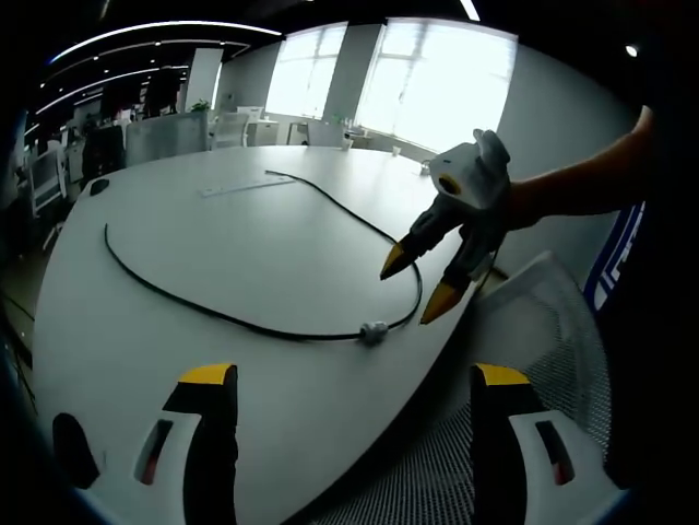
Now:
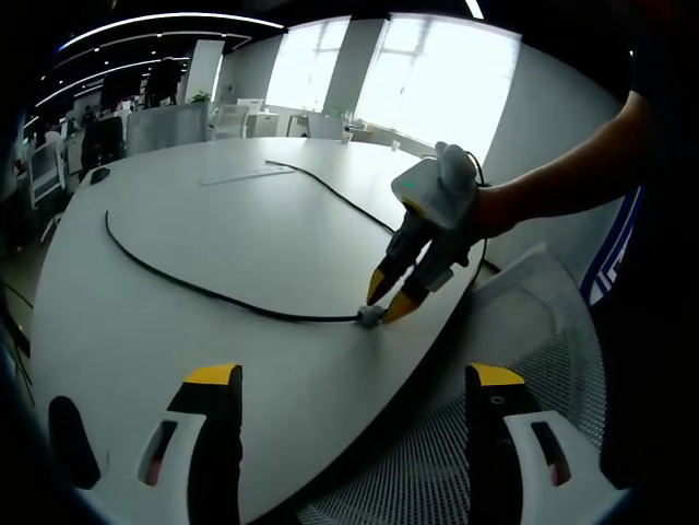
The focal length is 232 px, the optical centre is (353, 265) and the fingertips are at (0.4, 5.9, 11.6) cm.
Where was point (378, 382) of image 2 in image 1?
[383, 397]
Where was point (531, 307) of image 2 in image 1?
[537, 314]
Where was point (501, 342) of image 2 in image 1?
[508, 352]
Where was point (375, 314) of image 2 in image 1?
[377, 331]
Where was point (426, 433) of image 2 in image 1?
[432, 444]
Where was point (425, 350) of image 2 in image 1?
[430, 364]
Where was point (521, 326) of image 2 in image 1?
[528, 334]
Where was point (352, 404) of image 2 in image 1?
[355, 419]
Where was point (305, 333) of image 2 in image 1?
[305, 351]
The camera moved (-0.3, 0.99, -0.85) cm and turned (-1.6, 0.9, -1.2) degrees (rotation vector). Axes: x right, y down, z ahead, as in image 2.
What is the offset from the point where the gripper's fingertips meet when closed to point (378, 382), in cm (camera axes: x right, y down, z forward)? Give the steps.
Same point in image 1: (383, 397)
Lens distortion: too large to triangulate
Estimated depth ≈ 21.3 cm
Right of the camera ≈ 2.5 cm
Down from the camera ≈ 11.8 cm
From the fingertips = (right, down, depth) − fingertips = (2.5, 11.8, 21.3) − (0.4, 5.9, 11.6) = (2.1, 5.9, 9.7) cm
Between the fingers? no
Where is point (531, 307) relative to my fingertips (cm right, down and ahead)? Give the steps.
Same point in image 1: (537, 314)
Lens distortion: too large to triangulate
Estimated depth ≈ 23.7 cm
Right of the camera ≈ 23.6 cm
Down from the camera ≈ 5.6 cm
From the fingertips = (right, down, depth) − fingertips = (23.6, 5.6, 23.7) − (0.4, 5.9, 11.6) = (23.2, -0.3, 12.1) cm
Between the fingers? no
